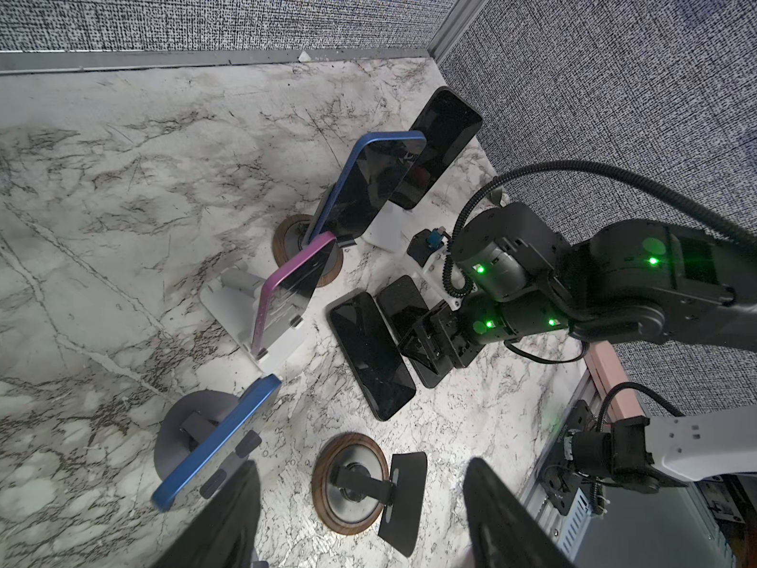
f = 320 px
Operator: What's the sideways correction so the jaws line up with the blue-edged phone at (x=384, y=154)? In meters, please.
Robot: Right 0.02 m
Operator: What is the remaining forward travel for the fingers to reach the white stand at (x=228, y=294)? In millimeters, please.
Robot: Roughly 244 mm
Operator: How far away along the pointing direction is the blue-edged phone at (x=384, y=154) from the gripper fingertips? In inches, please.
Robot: Roughly 9 in
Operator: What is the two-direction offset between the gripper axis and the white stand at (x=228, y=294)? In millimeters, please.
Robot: Left 136 mm; down 64 mm
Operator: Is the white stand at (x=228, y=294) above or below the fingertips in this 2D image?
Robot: Above
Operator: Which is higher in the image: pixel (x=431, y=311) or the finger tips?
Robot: Pixel (x=431, y=311)
